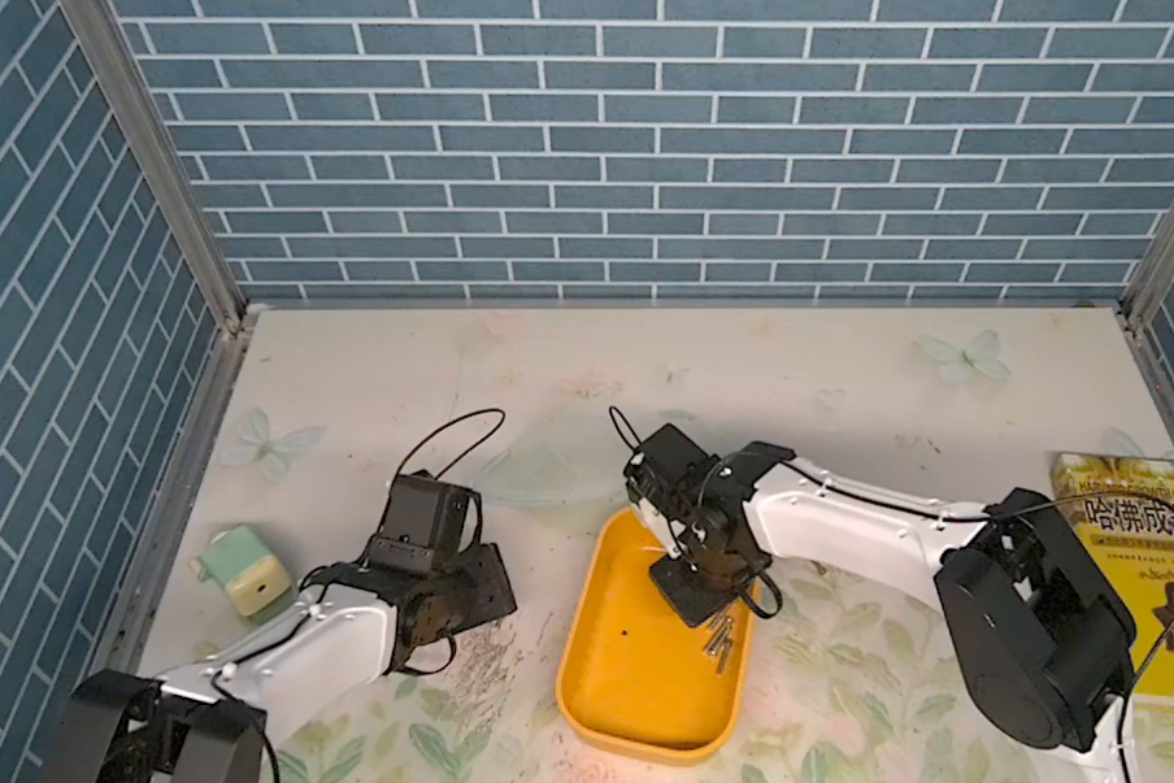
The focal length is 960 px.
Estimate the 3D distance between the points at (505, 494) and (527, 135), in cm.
40.2
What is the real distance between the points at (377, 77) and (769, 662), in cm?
73.0
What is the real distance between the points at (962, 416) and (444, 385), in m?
0.622
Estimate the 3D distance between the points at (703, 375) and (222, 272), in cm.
62.1
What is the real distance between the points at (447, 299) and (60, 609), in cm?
57.0
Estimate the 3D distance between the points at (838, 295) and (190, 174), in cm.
80.9
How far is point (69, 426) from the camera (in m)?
0.930
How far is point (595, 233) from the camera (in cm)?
118.9
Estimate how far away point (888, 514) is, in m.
0.620
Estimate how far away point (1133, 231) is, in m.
1.187
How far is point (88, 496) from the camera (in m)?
0.960
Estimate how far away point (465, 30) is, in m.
0.981
